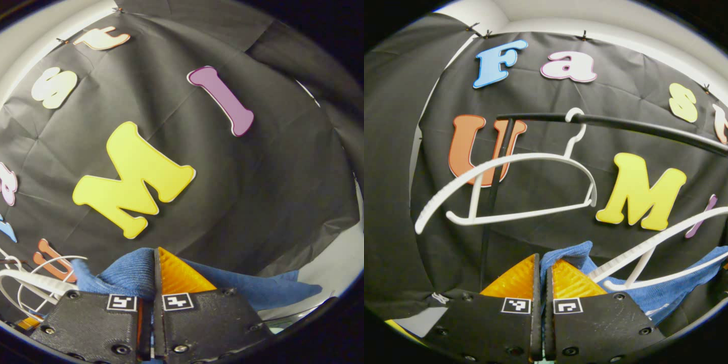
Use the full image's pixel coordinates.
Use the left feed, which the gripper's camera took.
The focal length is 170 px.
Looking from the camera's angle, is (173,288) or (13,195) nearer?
(173,288)

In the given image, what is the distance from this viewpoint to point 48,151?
16.93 inches

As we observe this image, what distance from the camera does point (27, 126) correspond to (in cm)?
39.7

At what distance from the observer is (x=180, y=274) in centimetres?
9.3

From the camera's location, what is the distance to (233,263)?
62.0 cm

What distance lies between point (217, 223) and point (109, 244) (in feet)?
1.32

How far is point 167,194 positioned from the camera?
1.608 ft

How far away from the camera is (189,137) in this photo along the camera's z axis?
47.7 cm

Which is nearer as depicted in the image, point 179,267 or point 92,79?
point 179,267

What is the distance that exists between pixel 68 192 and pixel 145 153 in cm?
31.3

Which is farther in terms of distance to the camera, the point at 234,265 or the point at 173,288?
the point at 234,265

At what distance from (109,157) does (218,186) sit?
36.4cm

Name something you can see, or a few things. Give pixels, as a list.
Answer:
- white hangers (26,283)
- blue garment (254,290)

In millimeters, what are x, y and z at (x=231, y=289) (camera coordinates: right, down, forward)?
(31, 65, 67)

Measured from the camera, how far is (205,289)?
75mm

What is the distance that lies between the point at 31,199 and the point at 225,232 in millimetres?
797

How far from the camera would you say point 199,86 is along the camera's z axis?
451mm

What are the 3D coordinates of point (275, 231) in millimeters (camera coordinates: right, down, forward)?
(454, 246, 635)
